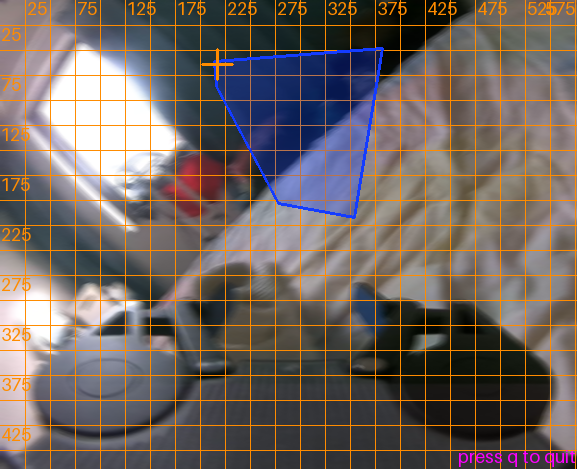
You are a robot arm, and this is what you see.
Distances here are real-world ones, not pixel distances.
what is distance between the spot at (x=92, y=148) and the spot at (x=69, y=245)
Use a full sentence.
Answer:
The spot at (x=92, y=148) and the spot at (x=69, y=245) are 0.80 metres apart.
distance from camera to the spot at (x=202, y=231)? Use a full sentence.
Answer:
The image puts the spot at (x=202, y=231) at a depth of 1.27 metres.
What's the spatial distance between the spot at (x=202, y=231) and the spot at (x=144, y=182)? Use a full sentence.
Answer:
Measured point to point, the spot at (x=202, y=231) and the spot at (x=144, y=182) are 0.38 metres apart.
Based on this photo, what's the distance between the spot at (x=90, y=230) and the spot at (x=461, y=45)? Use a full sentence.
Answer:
The actual distance between the spot at (x=90, y=230) and the spot at (x=461, y=45) is close to 2.42 metres.
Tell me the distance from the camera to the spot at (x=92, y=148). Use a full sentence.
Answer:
The depth at the spot at (x=92, y=148) is 1.53 metres.
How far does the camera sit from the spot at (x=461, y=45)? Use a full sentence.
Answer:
The image puts the spot at (x=461, y=45) at a depth of 0.41 metres.
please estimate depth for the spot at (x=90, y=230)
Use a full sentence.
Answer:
Measured from the camera, the spot at (x=90, y=230) is 1.71 metres away.
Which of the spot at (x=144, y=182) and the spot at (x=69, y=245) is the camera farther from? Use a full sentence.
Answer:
In terms of distance to the camera, between the spot at (x=144, y=182) and the spot at (x=69, y=245) the larger belongs to the spot at (x=69, y=245).
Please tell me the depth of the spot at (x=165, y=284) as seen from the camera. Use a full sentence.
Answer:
The depth of the spot at (x=165, y=284) is 1.97 metres.
